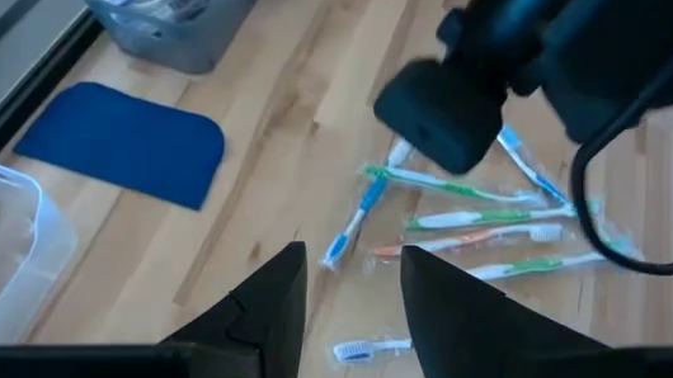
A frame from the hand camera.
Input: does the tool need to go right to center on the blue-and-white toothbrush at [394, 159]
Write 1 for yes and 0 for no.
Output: 1
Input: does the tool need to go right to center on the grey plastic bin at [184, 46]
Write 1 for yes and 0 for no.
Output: 0
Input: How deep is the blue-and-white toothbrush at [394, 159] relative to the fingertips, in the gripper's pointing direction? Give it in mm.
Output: Roughly 308 mm
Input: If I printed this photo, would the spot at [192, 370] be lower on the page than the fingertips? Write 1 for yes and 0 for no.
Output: 1
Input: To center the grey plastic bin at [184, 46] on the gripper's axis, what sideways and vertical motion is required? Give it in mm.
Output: 145 mm to the left, then 50 mm up
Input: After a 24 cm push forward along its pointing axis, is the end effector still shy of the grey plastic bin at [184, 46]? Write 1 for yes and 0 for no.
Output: 1
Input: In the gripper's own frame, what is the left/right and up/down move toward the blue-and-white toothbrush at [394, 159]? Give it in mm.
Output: 67 mm to the right, then 59 mm down
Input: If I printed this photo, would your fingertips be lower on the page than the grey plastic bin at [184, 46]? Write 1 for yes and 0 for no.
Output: 1
